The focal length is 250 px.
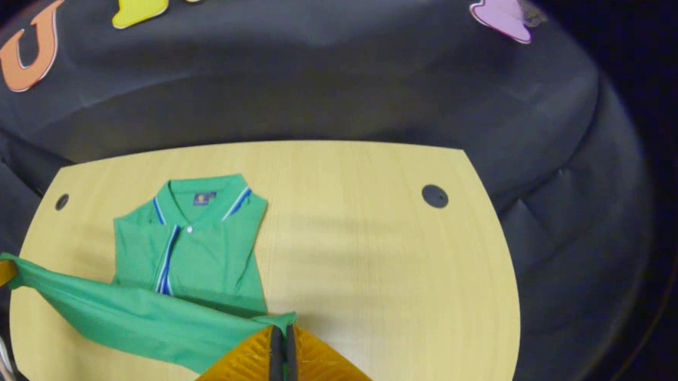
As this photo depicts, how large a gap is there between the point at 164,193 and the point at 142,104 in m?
0.22

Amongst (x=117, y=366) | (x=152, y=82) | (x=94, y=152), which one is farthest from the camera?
(x=94, y=152)

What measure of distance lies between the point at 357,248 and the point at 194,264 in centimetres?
24.6

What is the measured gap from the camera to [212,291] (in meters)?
0.27

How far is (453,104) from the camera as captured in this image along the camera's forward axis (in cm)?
44.9

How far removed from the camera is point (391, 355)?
25.2 cm

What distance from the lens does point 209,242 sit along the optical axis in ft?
1.07

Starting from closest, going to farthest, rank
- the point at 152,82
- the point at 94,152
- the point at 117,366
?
the point at 117,366 < the point at 152,82 < the point at 94,152

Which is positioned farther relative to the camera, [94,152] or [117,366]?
[94,152]

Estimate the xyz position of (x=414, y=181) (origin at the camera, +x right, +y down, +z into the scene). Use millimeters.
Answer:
(149, -23, 471)

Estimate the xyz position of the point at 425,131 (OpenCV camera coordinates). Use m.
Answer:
(0.201, -0.152, 0.521)

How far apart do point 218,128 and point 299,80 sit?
203mm

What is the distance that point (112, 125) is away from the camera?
350mm

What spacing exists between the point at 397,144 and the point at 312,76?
10.08 inches

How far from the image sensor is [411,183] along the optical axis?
468 mm

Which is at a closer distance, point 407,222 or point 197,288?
point 197,288

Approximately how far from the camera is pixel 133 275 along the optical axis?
260 mm

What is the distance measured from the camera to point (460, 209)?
1.446 ft

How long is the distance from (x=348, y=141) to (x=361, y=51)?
232mm

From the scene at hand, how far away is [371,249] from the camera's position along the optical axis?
0.36 meters

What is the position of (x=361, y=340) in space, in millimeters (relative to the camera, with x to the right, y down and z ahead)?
(42, 215, 264)

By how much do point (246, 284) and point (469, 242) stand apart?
0.38m
